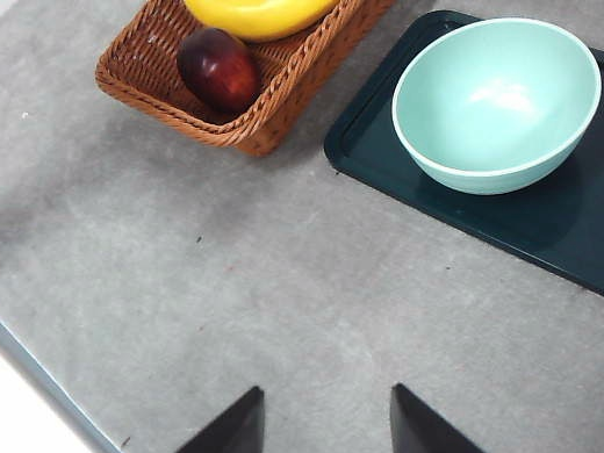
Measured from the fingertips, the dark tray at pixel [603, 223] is 27cm away.
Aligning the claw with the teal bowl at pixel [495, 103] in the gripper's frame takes 12cm right and 5cm up.
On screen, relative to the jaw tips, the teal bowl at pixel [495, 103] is higher.
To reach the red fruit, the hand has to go left.
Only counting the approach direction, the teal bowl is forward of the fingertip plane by 28cm.
